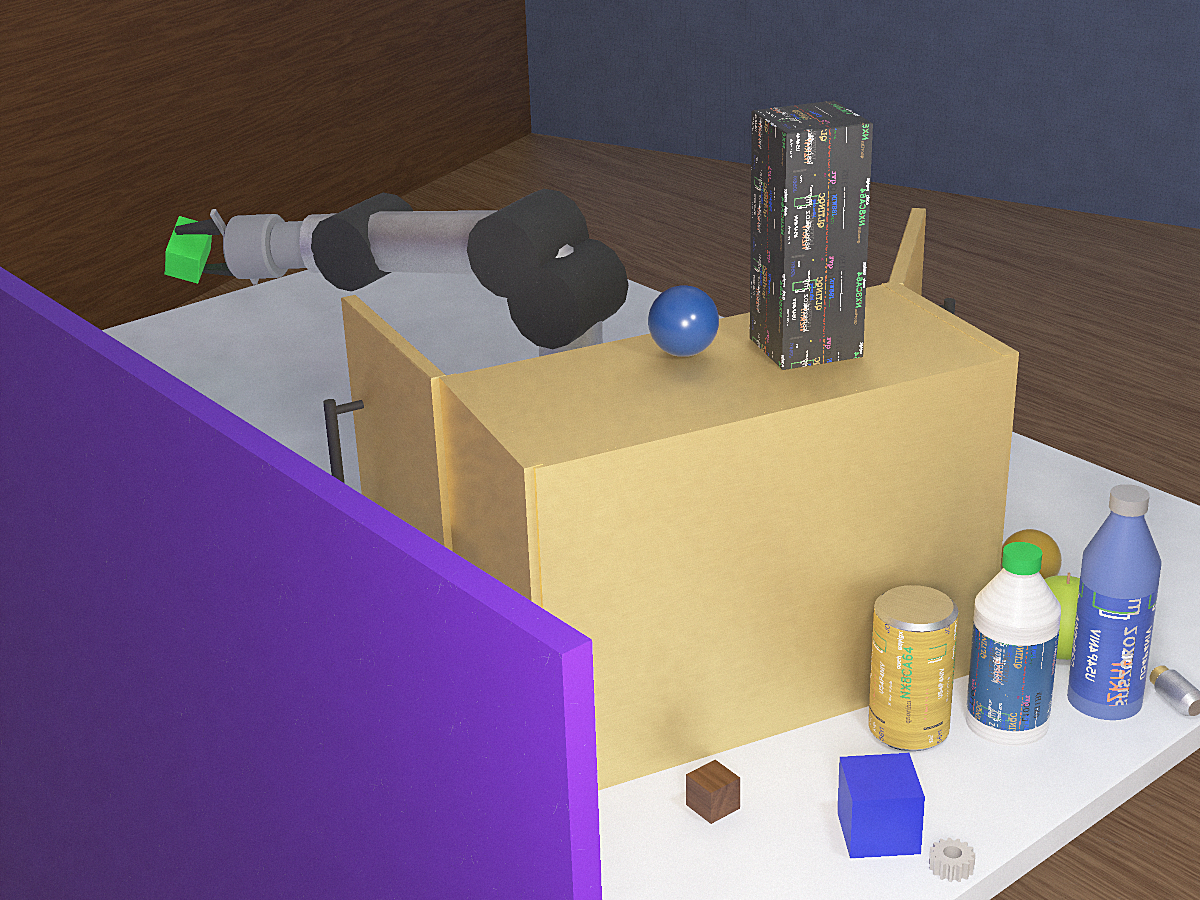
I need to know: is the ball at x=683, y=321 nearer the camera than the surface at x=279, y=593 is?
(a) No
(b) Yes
(a) No

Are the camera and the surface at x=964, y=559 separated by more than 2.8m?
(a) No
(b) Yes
(a) No

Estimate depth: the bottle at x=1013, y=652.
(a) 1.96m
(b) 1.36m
(b) 1.36m

